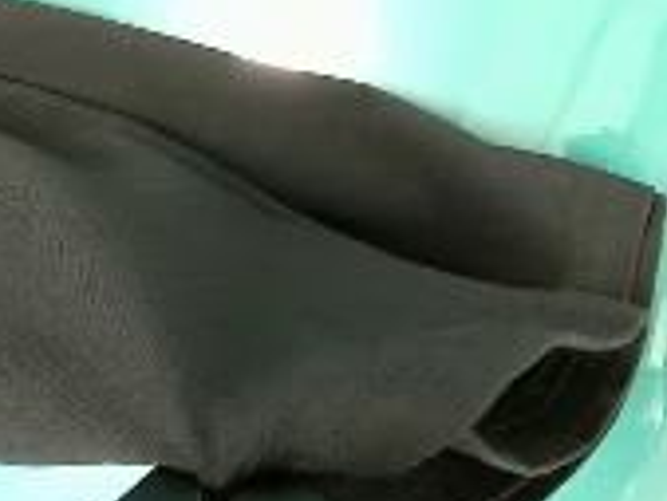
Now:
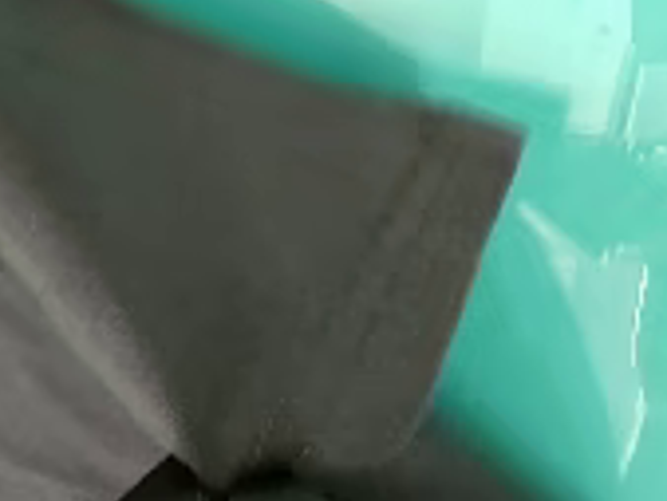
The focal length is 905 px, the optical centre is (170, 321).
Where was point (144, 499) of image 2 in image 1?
on the gripper
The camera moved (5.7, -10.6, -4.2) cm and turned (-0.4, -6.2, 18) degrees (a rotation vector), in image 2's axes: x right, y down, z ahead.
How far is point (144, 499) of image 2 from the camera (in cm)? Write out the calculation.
Match in image 1: it moves with the camera, so can't triangulate
Depth ≈ 13.4 cm
